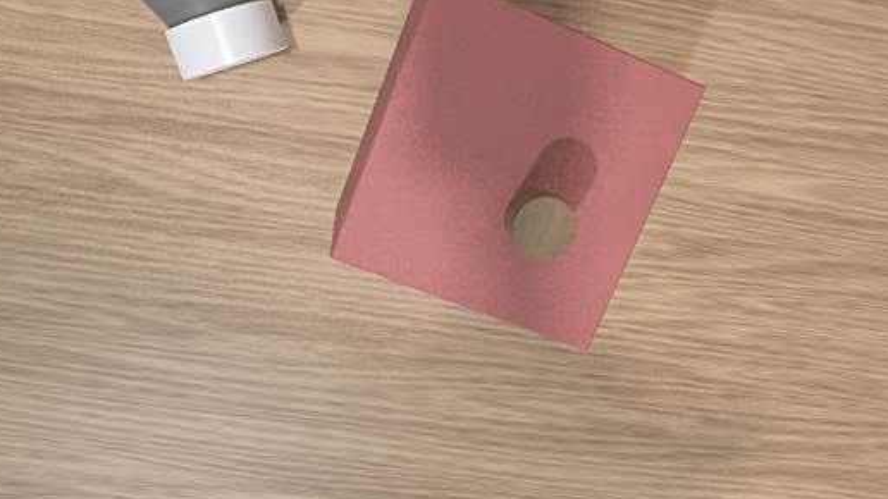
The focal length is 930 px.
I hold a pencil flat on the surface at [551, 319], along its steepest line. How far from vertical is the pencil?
90°

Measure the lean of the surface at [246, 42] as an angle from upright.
65°

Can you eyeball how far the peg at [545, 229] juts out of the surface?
1.4 centimeters

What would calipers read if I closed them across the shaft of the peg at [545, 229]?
1.5 centimeters

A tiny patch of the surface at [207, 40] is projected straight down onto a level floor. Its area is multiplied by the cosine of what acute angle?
12°

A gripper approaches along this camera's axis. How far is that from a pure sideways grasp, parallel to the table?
78°

